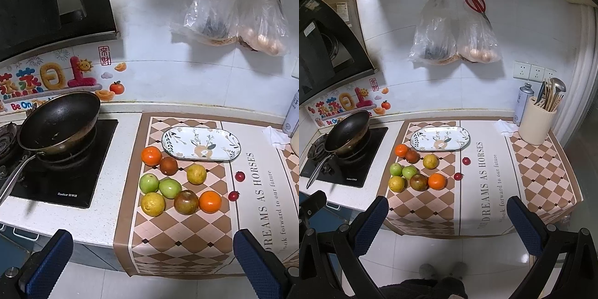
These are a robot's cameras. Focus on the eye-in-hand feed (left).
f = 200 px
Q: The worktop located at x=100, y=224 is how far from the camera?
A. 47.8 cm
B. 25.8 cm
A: A
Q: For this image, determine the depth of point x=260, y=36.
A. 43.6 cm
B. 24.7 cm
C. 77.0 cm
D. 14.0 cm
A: A
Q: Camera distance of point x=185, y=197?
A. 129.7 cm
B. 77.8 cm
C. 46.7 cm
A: C
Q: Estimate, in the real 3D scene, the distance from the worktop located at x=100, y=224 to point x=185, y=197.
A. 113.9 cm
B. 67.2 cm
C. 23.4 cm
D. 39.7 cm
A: C
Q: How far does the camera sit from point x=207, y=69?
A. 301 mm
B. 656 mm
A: B
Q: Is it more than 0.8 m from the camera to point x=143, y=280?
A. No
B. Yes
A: B
